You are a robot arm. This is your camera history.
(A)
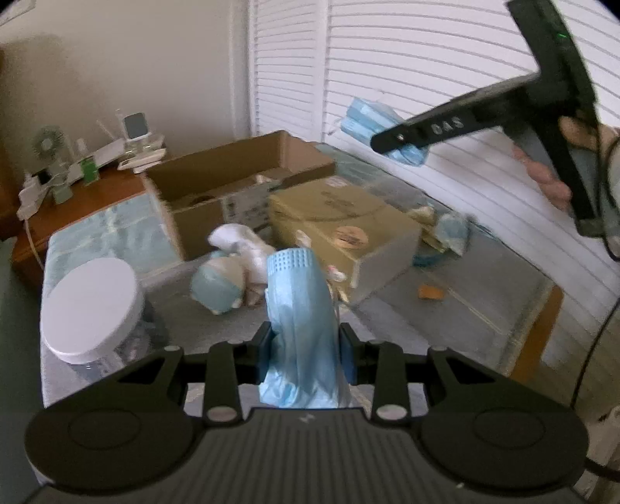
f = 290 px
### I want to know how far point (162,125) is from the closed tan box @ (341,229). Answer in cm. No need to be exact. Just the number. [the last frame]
87

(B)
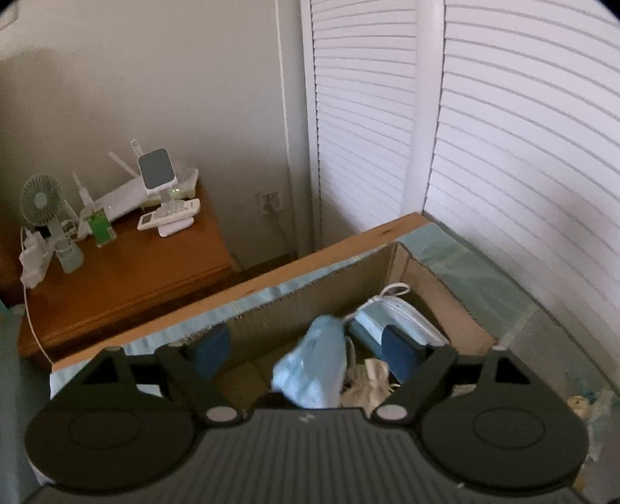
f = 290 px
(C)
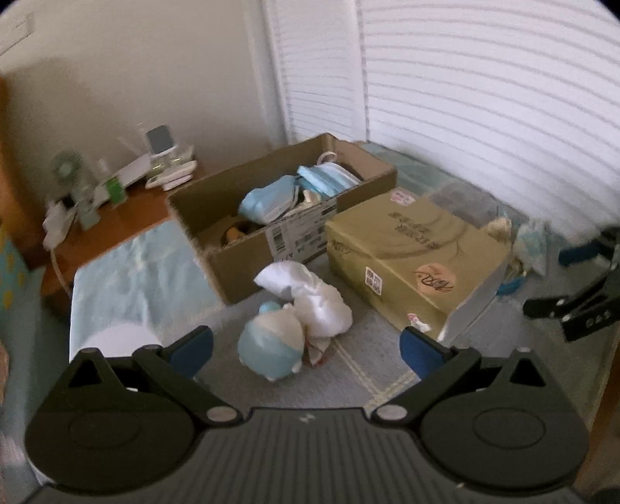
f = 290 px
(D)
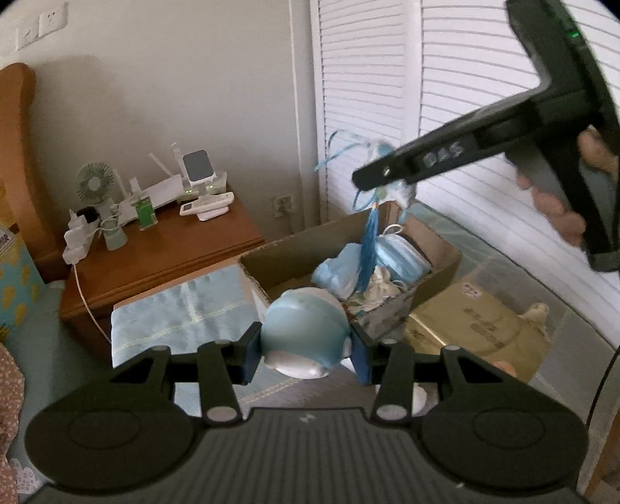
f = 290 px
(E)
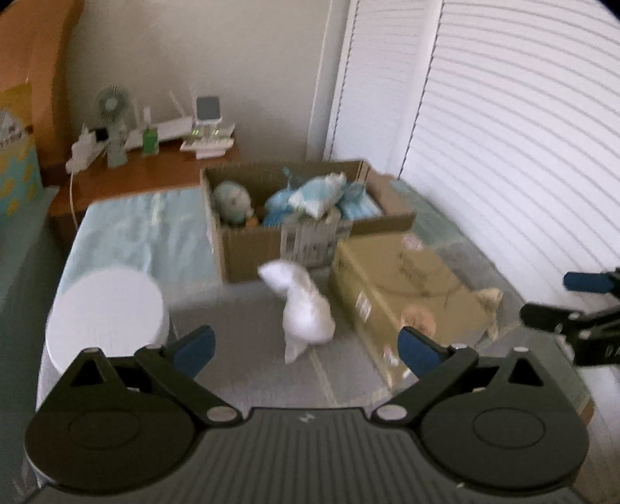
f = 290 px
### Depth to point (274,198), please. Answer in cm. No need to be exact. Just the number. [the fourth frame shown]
101

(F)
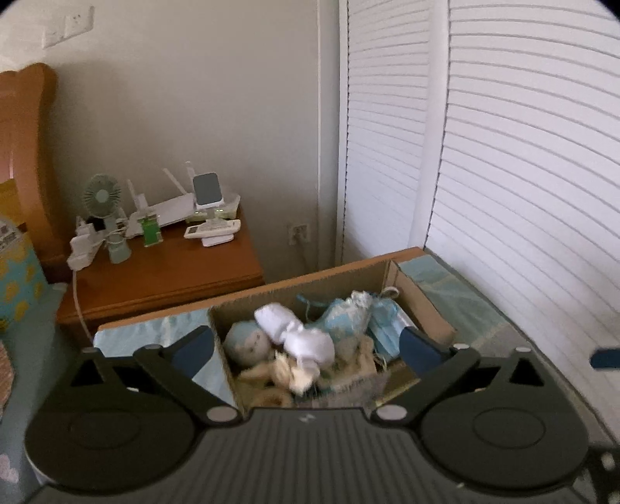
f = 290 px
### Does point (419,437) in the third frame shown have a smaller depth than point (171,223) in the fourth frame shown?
yes

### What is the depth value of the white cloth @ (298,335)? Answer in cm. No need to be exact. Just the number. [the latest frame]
27

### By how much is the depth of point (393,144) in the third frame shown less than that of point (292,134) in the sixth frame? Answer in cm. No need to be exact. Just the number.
33

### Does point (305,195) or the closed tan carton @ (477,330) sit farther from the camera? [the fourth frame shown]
point (305,195)

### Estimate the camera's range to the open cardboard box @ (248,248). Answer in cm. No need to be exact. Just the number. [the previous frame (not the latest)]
26

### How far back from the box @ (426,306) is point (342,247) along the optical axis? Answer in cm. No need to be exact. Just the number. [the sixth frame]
72

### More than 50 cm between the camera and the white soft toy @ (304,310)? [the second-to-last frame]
no

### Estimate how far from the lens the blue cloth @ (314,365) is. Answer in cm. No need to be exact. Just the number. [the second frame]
20

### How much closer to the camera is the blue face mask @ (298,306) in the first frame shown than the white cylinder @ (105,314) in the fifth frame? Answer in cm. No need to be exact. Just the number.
2

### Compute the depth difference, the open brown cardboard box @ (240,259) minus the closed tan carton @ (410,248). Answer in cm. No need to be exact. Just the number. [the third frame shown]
4

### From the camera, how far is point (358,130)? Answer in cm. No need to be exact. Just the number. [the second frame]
57

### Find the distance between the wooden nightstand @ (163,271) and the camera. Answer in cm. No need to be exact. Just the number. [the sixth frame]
56

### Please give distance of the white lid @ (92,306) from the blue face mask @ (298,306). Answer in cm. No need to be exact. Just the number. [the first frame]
16

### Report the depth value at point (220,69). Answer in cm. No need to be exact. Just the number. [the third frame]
74

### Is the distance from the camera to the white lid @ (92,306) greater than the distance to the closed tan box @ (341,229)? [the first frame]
no

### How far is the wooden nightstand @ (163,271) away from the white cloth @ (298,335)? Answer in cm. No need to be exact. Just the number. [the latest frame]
41

